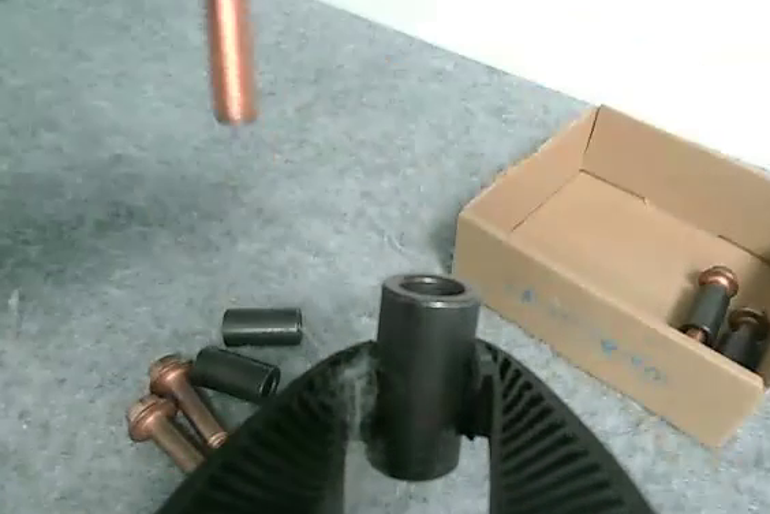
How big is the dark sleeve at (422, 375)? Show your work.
Physical size ≈ 3.9 cm
Edges: (409, 481), (436, 275)
Size in pixels = √((436 - 409)² + (481 - 275)²) = 208 px
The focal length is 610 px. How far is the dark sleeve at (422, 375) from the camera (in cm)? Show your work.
Distance from the camera = focal length · physical size / size in pixels = 610 · 3.9 / 208 = 11.4 cm
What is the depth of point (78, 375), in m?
0.271
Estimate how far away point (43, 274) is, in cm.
31.1
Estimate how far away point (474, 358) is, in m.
0.117
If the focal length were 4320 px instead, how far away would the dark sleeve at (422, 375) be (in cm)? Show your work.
Distance from the camera = focal length · physical size / size in pixels = 4320 · 3.9 / 208 = 81.0 cm
